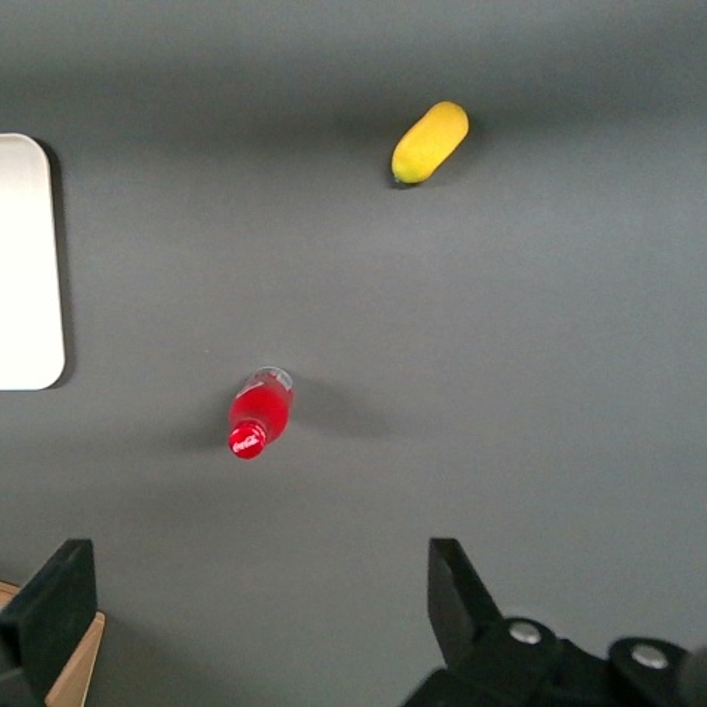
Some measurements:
(1) Distance the end effector must still advance to draw level with the bottle?
Options: 31.1 cm | 77.0 cm | 121.2 cm | 48.9 cm
Solution: 31.1 cm
